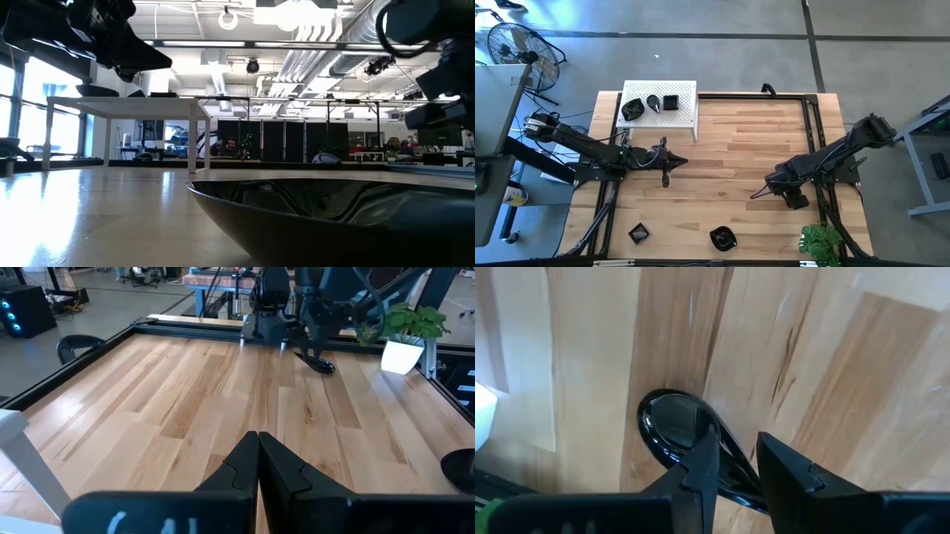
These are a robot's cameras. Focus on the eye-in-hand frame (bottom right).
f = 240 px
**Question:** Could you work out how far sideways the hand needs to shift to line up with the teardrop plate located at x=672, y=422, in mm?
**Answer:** left 35 millimetres

